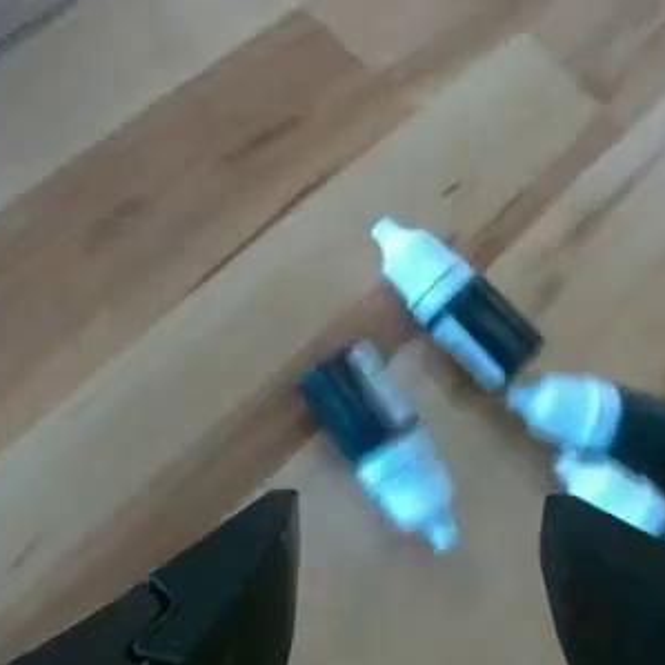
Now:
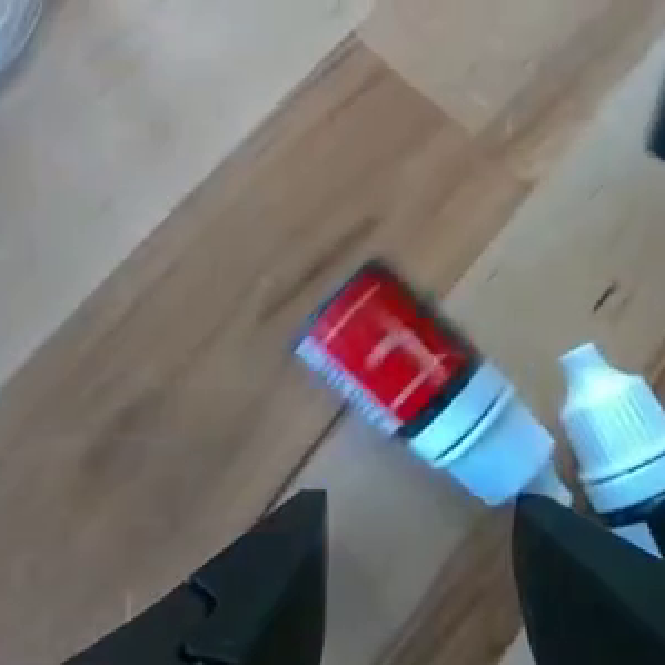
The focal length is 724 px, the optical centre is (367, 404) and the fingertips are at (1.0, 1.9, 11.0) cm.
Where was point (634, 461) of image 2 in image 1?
[428, 283]
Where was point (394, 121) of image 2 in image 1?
[324, 59]
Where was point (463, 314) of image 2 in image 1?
[354, 182]
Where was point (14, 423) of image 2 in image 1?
[51, 198]
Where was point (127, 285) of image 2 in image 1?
[132, 132]
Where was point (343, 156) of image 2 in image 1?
[286, 76]
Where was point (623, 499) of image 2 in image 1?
[432, 310]
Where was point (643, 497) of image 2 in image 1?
[441, 306]
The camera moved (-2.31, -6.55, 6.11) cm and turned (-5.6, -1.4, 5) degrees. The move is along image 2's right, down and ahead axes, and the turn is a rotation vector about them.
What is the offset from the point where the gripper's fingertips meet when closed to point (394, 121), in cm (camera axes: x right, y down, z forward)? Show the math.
In image 1: (324, 59)
Lens distortion: small
Without the rotation = (324, 59) rotated by (5.6, 1.4, -5) degrees = (305, -27)
Parallax in y = -27 - 121 = -148 px
Pixels from centre = -27 - 404 = -431 px
Depth = (focal length * move down - pixels from centre * move ahead) / parallax = (724 * (-6.55) - (-431) * 6.11) / (-148) = (-4742.2 - (-2633.41)) / (-148) = -2108.79 / (-148) = 14.2 cm
Right of the camera = (x - centre x) * depth / focal length = (394 - 367) * 14.2 / 724 = 0.5 cm
Down from the camera = (y - centre y) * depth / focal length = (121 - 404) * 14.2 / 724 = -5.6 cm
Offset = (right, down, depth) - fingertips = (0.5, -5.6, 14.2) - (1.0, 1.9, 11.0) = (-0.5, -7.5, 3.2) cm
Would the fingertips close on that exact spot? no
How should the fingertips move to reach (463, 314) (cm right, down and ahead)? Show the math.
In image 1: (354, 182)
Lens distortion: small
Without the rotation = (354, 182) rotated by (5.6, 1.4, -5) degrees = (348, 103)
Parallax in y = 103 - 314 = -211 px
Pixels from centre = 103 - 404 = -301 px
Depth = (focal length * move down - pixels from centre * move ahead) / parallax = (724 * (-6.55) - (-301) * 6.11) / (-211) = (-4742.2 - (-1839.11)) / (-211) = -2903.09 / (-211) = 13.8 cm
Right of the camera = (x - centre x) * depth / focal length = (463 - 367) * 13.8 / 724 = 1.8 cm
Down from the camera = (y - centre y) * depth / focal length = (314 - 404) * 13.8 / 724 = -1.7 cm
Offset = (right, down, depth) - fingertips = (1.8, -1.7, 13.8) - (1.0, 1.9, 11.0) = (0.8, -3.6, 2.8) cm
Would the fingertips close on that exact spot? no
